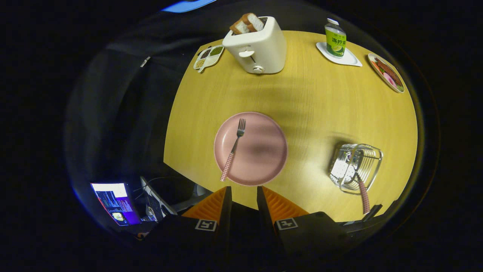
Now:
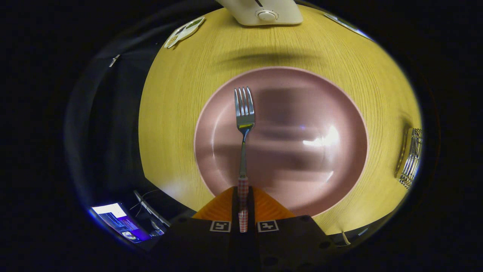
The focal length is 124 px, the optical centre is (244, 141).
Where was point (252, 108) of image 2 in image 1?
[241, 129]
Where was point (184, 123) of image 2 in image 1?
[207, 131]
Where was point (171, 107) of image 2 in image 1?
[199, 119]
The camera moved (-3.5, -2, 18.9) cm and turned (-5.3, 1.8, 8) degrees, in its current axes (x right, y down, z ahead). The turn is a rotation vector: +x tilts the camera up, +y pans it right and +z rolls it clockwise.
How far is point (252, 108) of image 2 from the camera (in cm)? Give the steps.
Same point in image 1: (241, 129)
Lens distortion: too large to triangulate
Depth: about 14.2 cm
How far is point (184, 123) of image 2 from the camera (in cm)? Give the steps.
Same point in image 1: (207, 131)
Lens distortion: too large to triangulate
Depth: about 20.6 cm
